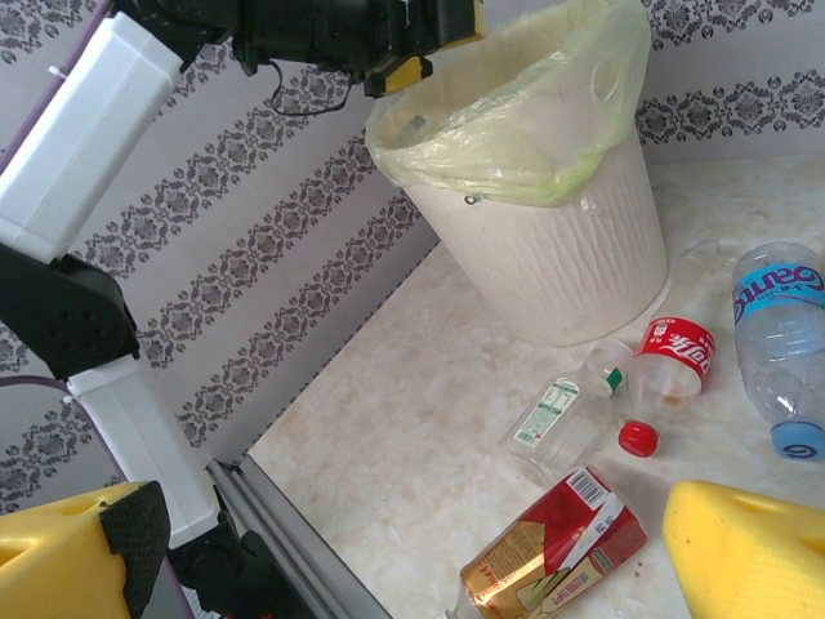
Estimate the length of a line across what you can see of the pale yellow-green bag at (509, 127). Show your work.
True span ≈ 24.3 cm
Edges: (398, 185), (646, 58)
Apparent span = √((646 − 398)² + (185 − 58)²) = 279 px
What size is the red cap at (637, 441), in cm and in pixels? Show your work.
True span ≈ 2.9 cm
Edges: (632, 453), (647, 423)
Apparent span = √((647 − 632)² + (453 − 423)²) = 34 px
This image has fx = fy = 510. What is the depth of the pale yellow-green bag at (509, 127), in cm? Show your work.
Depth = focal length × true span ÷ apparent span = 510 × 24.3 ÷ 279 = 44.4 cm
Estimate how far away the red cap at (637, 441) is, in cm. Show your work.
Depth = focal length × true span ÷ apparent span = 510 × 2.9 ÷ 34 = 43.5 cm
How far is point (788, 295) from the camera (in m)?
0.411
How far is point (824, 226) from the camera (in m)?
0.524
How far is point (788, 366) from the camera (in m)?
0.392
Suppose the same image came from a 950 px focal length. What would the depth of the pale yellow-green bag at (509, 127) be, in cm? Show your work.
Depth = focal length × true span ÷ apparent span = 950 × 24.3 ÷ 279 = 82.7 cm
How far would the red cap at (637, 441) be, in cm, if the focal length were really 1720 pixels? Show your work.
Depth = focal length × true span ÷ apparent span = 1720 × 2.9 ÷ 34 = 146.7 cm
